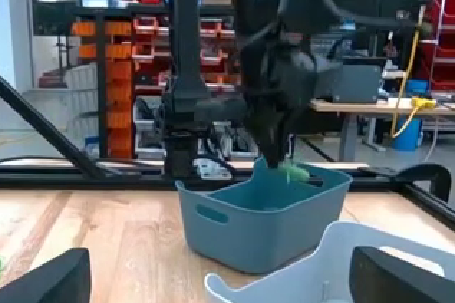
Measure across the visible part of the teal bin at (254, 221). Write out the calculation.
Physical size ≈ 19.4 cm
Edge pixels: (185, 237), (345, 193)
Size in pixels = √((345 - 185)² + (237 - 193)²) = 166 px
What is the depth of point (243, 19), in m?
0.484
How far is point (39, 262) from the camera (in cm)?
51.3
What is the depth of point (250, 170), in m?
0.792
